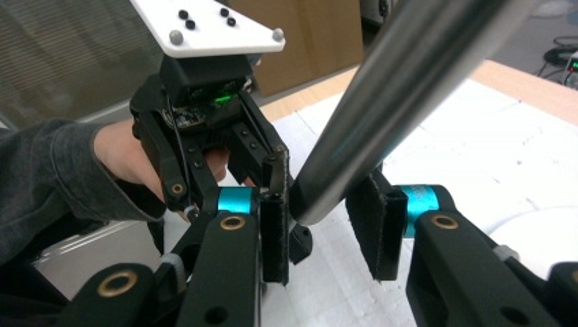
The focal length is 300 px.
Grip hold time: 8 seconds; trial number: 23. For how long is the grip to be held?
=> The grip is to be held for 8 seconds.
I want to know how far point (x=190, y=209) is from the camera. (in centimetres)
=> 15.6cm
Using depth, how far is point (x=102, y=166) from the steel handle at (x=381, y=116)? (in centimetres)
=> 26.8cm
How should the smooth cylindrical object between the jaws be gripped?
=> Close both jaws evenly and firmly around it so that it does not slip or rotate.
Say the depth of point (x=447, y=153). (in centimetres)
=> 36.1cm
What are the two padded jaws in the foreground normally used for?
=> They are normally used for grasping and holding objects.
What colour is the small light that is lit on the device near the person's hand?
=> Bright green
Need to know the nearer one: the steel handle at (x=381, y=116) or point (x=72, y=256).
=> the steel handle at (x=381, y=116)
